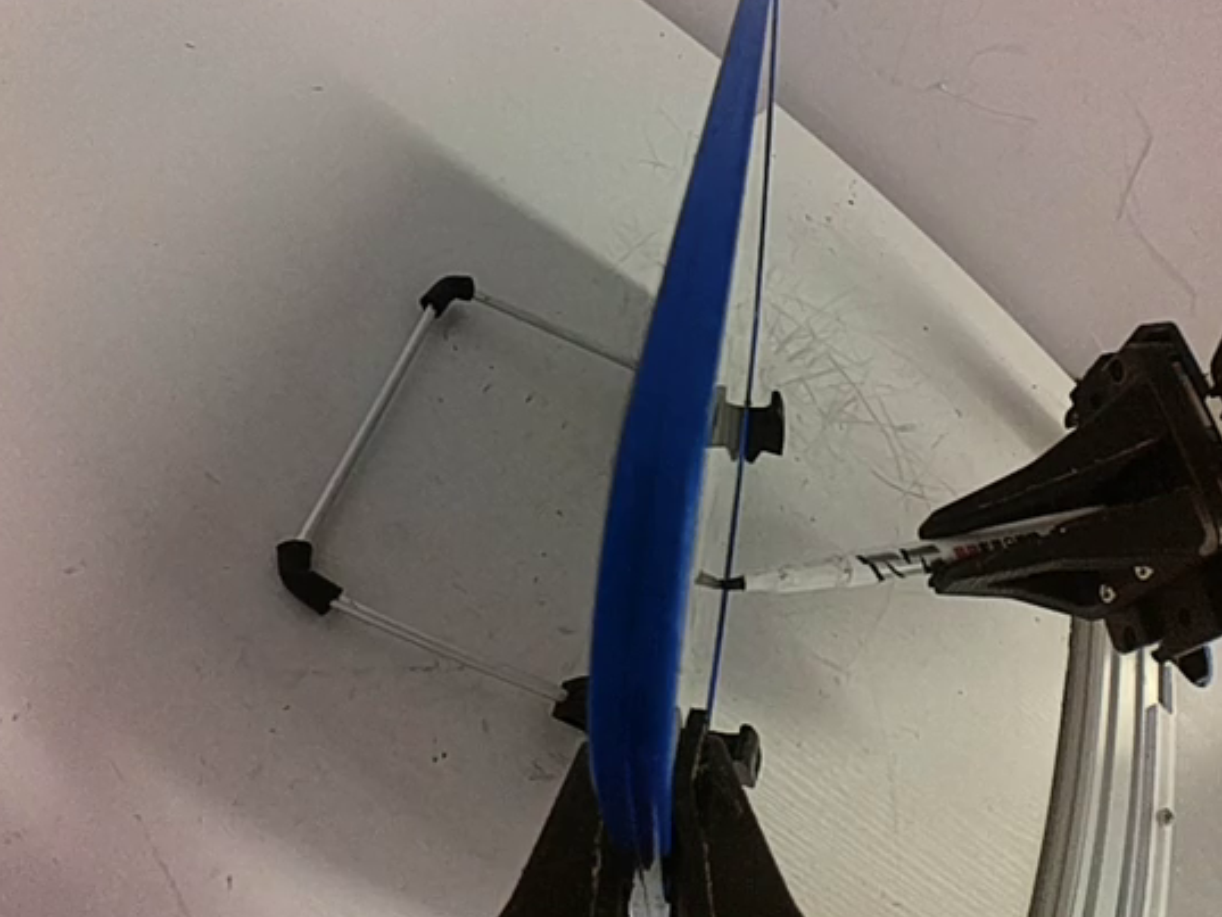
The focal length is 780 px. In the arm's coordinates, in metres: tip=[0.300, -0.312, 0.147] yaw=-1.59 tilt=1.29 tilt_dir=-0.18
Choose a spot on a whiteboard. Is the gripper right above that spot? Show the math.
Whiteboard: pixel (672, 524)
Where the gripper would land: (409, 871)
Gap right in the picture: about -0.027 m, after correcting for the viewing angle (in raw pixels, the point is right of the landing spot)
Gap up in the picture: about 0.000 m
Picture right, in the arm's axes = (cos(yaw), sin(yaw)) = (cos(-1.59), sin(-1.59)) = (-0.019, -1.000)
Picture up, in the arm's axes = (-sin(yaw), cos(yaw)) = (1.000, -0.019)
Move = gap right * picture right + gap up * picture up = -0.027 * (-0.019, -1.000) + 0.000 * (1.000, -0.019) = (0.001, 0.027) m
Goal = tip + move = (0.300, -0.312) + (0.001, 0.027) = (0.301, -0.285) m
Length of the move = sqrt(0.001^2 + 0.027^2) = 0.027 m
Lined up (within 0.02 m)? 0.027 >= 0.02, so no
